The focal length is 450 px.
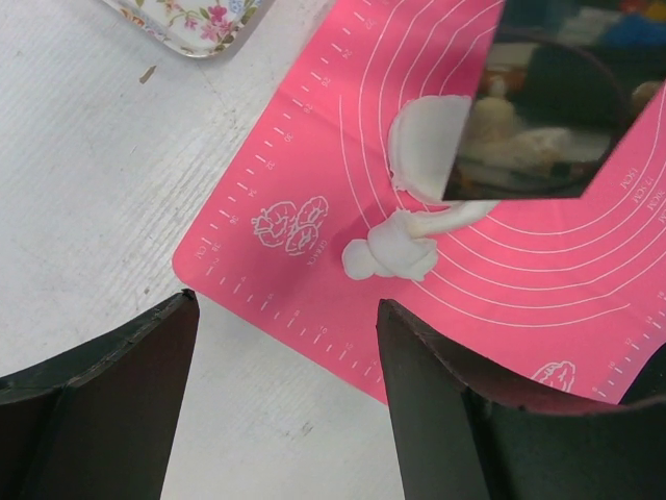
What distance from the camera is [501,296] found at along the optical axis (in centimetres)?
29.3

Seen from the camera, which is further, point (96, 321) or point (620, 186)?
point (620, 186)

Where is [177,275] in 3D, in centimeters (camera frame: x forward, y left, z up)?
(25.9, 9.2, -1.5)

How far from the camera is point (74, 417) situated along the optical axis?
0.069 metres

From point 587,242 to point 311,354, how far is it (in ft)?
0.624

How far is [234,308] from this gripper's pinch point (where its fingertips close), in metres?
0.127

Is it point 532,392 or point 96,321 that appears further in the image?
point 96,321

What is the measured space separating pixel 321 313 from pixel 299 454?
0.093 m

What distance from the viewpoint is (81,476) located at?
72 mm

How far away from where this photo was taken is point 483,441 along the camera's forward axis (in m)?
0.064

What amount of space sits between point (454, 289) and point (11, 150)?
272 millimetres

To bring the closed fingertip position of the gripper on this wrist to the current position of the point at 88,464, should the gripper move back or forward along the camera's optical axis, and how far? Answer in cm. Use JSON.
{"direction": "back", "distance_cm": 7.4}

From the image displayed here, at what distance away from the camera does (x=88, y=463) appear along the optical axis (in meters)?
0.074

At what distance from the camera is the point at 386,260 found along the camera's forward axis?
24.9 centimetres

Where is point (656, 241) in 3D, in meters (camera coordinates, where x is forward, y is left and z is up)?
(0.306, -0.210, 0.006)

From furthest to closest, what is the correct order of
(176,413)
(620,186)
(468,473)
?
(620,186) > (176,413) > (468,473)

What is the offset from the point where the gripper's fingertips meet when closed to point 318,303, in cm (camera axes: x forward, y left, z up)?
(12.6, -0.7, -1.4)

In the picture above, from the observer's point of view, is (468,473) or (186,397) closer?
(468,473)

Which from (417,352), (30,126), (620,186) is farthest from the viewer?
(620,186)

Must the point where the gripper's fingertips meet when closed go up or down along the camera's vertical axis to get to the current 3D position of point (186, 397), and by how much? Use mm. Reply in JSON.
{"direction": "down", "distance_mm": 71}

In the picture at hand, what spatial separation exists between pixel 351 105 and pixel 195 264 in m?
0.131

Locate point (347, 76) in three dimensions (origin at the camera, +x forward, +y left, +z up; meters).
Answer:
(0.263, -0.008, 0.100)

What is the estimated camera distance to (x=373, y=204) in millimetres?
274

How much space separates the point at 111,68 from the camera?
0.243 m

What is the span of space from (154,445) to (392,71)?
0.232 meters

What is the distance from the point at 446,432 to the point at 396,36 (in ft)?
0.779

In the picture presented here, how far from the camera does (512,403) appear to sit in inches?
2.59
